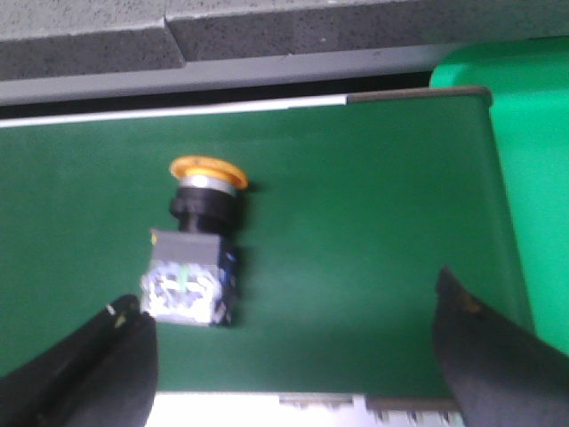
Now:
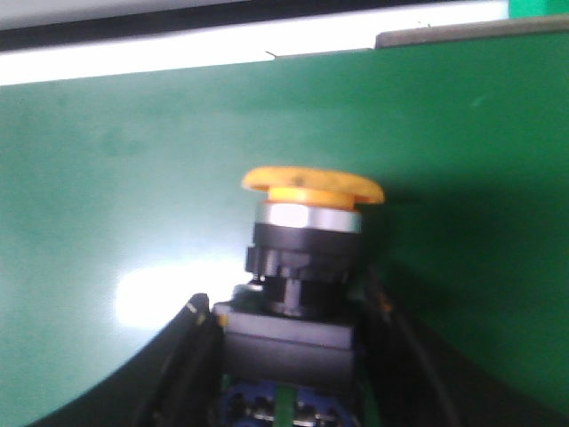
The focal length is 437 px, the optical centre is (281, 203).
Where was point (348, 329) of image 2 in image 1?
on the gripper
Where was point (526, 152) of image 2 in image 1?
[432, 158]
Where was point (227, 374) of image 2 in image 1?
on the gripper
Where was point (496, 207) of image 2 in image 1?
[415, 187]
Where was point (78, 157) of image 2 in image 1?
[167, 159]
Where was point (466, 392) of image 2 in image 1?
on the gripper
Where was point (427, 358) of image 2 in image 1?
on the gripper
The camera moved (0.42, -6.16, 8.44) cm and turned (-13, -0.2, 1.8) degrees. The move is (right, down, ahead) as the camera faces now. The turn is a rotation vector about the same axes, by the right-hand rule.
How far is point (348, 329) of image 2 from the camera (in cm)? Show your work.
Match in image 1: it moves with the camera, so can't triangulate
Depth by eye ~ 9.1 cm
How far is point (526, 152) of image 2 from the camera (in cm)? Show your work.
Match in image 1: (432, 158)
Lens distortion: small
Corrected for the turn = (432, 158) rotated by (13, 0.2, -1.8) degrees = (439, 48)
Shift in y = 48 - 152 = -104 px
Pixels from centre = 48 - 203 = -155 px
Depth = (focal length * move down - pixels from centre * move ahead) / shift = (437 * (-6.16) - (-155) * 8.44) / (-104) = (-2691.92 - (-1308.2)) / (-104) = -1383.72 / (-104) = 13.3 cm
